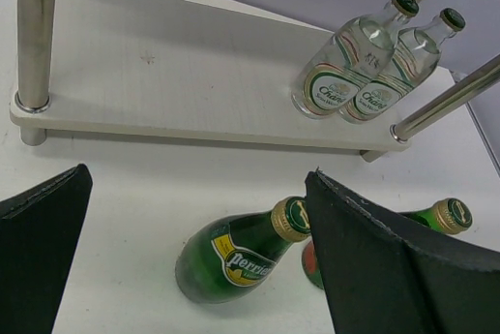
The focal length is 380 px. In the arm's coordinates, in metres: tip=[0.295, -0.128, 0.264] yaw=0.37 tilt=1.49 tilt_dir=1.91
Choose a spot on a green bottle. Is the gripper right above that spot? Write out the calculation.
Green bottle: at (230, 256)
Where the gripper would land: (95, 297)
Gap right in the image ~ 0.079 m
Gap up in the image ~ 0.016 m
Image right, in the arm's axes = (cos(yaw), sin(yaw)) = (cos(0.37), sin(0.37)) = (0.932, 0.362)
Image up, in the arm's axes = (-sin(yaw), cos(yaw)) = (-0.362, 0.932)
Move = gap right * image right + gap up * image up = 0.079 * (0.932, 0.362) + 0.016 * (-0.362, 0.932) = (0.068, 0.044) m
New position = tip + move = (0.295, -0.128) + (0.068, 0.044) = (0.363, -0.084) m
Length of the move = sqrt(0.068**2 + 0.044**2) = 0.081 m
Lined up (within 0.02 m)? 0.081 >= 0.02, so no
